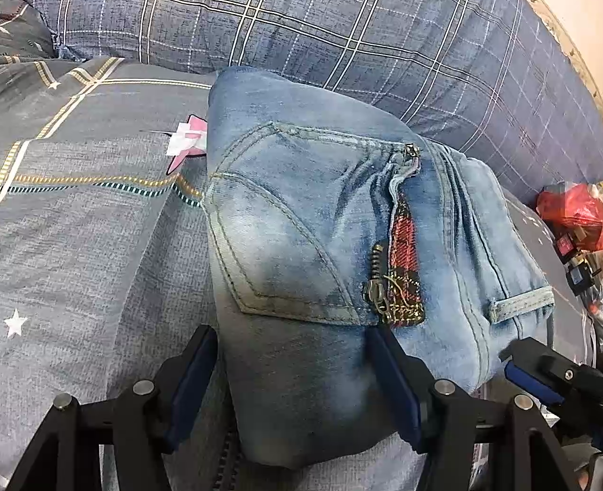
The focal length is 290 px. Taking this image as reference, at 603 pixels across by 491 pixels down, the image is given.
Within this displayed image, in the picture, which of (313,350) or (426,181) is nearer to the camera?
(313,350)

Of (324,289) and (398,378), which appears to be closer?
(398,378)

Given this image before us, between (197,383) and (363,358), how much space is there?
65 millimetres

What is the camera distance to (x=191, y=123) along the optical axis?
23.3 centimetres

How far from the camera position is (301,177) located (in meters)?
0.14

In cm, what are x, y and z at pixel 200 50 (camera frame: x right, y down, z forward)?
(-14.0, -27.7, 32.7)

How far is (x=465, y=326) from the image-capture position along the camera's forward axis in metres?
0.13

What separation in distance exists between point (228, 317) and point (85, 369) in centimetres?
8.4

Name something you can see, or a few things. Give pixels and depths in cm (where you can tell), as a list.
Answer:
- blue plaid pillow [293, 9]: 30.7 cm
- light blue jeans [315, 232]: 12.8 cm
- grey bedspread [32, 223]

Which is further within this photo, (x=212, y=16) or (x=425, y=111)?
(x=425, y=111)

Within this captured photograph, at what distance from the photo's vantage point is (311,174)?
0.461ft

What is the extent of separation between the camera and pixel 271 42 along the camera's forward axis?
1.101ft

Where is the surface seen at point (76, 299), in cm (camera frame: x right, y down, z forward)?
(-12.2, 2.8, 12.1)

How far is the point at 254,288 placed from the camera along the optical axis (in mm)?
113

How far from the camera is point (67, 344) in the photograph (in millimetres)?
107

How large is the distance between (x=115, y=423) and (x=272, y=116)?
15.4cm

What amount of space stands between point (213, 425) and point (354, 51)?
465mm

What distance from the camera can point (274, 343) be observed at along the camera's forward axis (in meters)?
0.11
